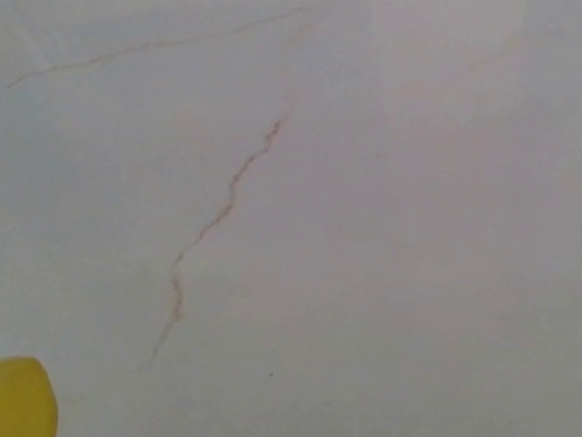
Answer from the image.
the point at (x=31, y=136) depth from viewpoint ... 257mm.
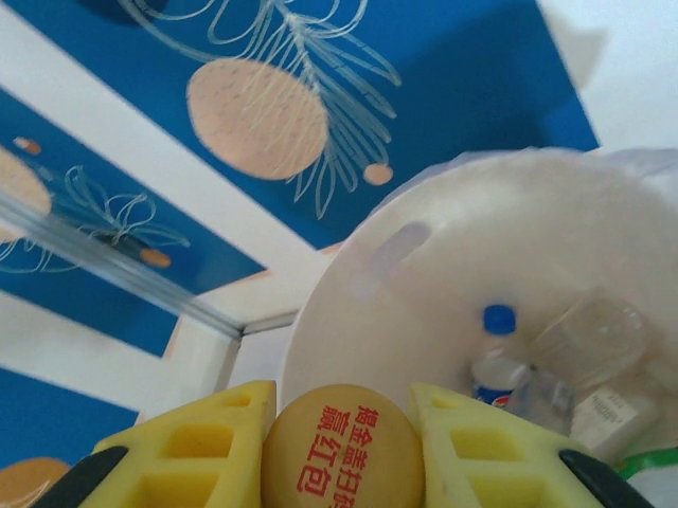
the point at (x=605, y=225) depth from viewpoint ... 257mm.
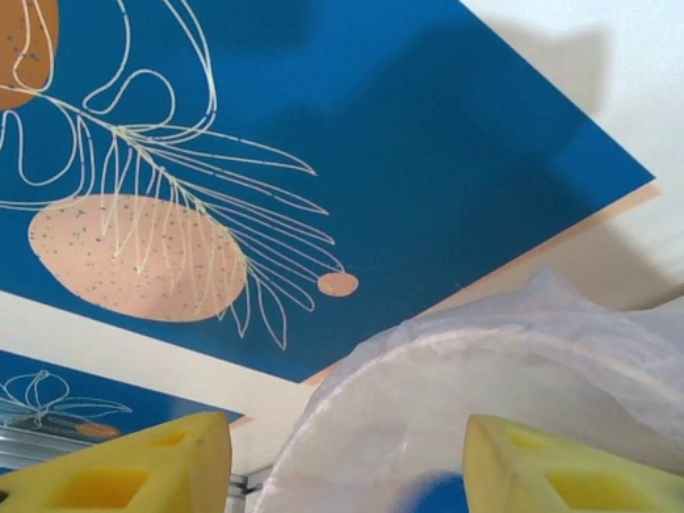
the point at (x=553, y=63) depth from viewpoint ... 268mm.
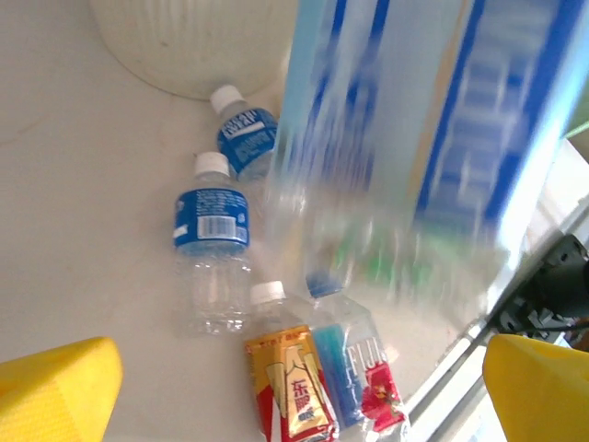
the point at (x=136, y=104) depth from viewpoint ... 372mm.
